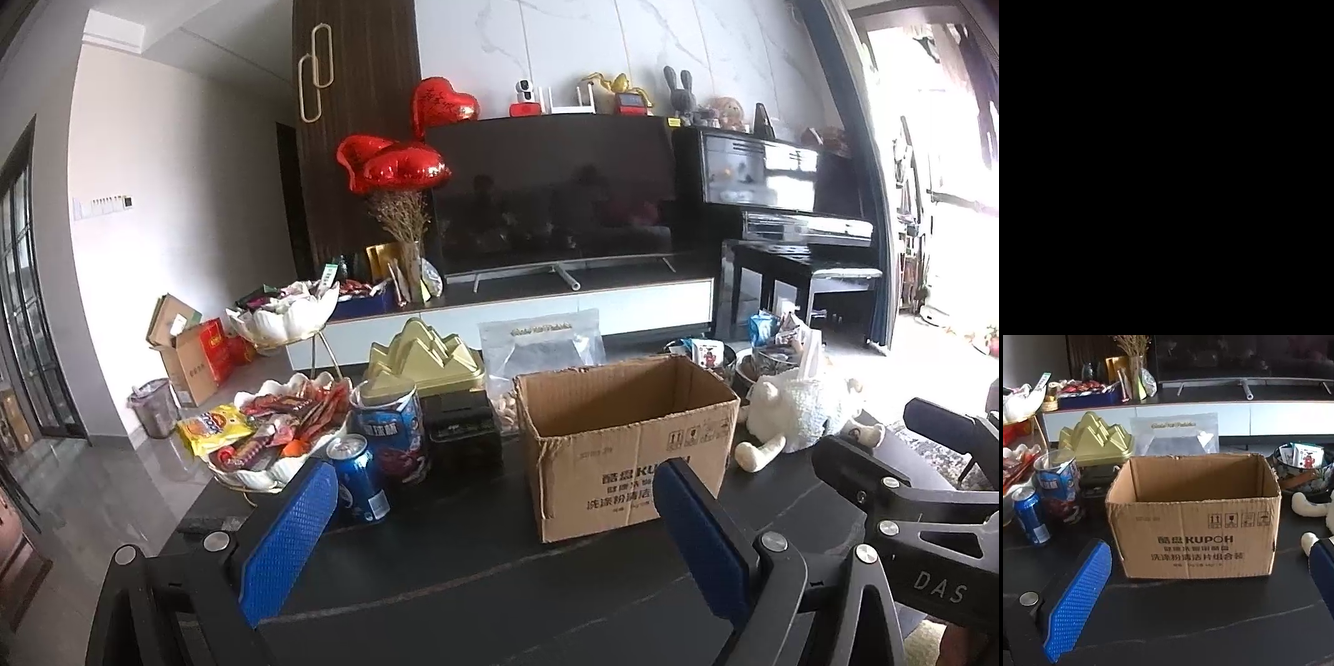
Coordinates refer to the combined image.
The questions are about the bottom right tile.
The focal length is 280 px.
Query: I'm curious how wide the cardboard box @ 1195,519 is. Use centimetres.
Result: 23.0 cm
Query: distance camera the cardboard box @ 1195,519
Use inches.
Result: 13.9 in
